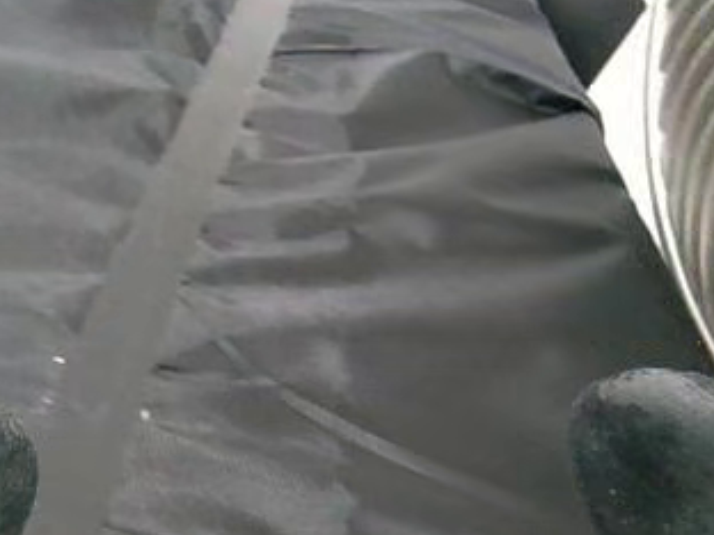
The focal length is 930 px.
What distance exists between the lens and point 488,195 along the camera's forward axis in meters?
0.268

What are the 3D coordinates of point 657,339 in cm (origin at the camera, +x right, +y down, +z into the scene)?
(7.0, 1.7, 22.8)

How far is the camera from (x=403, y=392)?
0.636ft

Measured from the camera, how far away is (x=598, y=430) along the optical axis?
9.9 cm

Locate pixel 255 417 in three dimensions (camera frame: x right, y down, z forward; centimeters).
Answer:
(-2.0, 2.9, 17.8)

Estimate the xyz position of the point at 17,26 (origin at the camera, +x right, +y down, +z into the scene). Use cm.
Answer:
(-10.7, -7.6, 28.4)

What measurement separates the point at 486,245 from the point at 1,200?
0.122 m

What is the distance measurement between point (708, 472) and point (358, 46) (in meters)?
0.279

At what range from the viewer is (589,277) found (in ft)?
0.793

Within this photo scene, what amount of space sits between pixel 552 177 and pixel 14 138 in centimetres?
15.4

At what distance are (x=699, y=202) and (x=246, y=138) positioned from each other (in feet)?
0.398

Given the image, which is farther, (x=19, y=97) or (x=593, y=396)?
(x=19, y=97)

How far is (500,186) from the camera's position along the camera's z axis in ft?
0.898

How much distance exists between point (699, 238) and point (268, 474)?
10.9cm

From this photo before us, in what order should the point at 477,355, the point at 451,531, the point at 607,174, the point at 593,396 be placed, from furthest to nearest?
the point at 607,174 > the point at 477,355 > the point at 451,531 > the point at 593,396

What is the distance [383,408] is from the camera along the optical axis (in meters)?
0.188

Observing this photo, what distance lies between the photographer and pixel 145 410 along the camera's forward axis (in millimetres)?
176

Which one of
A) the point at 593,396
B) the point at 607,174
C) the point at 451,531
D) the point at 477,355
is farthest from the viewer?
the point at 607,174

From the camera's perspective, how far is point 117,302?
196 millimetres

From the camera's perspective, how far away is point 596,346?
0.723 feet

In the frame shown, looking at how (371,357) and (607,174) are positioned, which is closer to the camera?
(371,357)

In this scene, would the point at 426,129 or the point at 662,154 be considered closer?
the point at 662,154

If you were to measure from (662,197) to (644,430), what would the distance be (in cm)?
14.2
